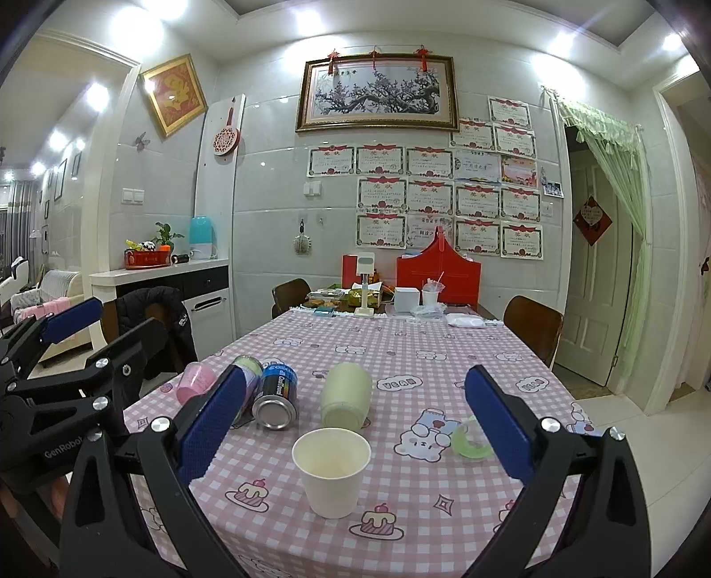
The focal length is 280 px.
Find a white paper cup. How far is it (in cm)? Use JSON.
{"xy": [332, 458], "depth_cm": 25.9}
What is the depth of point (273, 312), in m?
1.134
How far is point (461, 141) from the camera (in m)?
1.312
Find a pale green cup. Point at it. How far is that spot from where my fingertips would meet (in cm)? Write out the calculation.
Where the fingertips would meet: pixel (356, 366), depth ~ 12.9 cm
Pale green cup: pixel (346, 392), depth ~ 37.1 cm
Ahead = object depth - fingertip depth = 37.1 - 12.9 = 24.2 cm
Right of the fingertips ~ -1.2 cm
Down from the fingertips ~ 10.8 cm
Distance = sqrt(ahead**2 + right**2 + down**2) = sqrt(24.2**2 + (-1.2)**2 + 10.8**2) = 26.5 cm
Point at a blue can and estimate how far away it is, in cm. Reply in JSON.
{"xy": [275, 402], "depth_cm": 35.0}
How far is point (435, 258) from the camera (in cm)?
125.6
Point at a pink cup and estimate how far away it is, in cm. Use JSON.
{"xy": [198, 378], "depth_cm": 39.0}
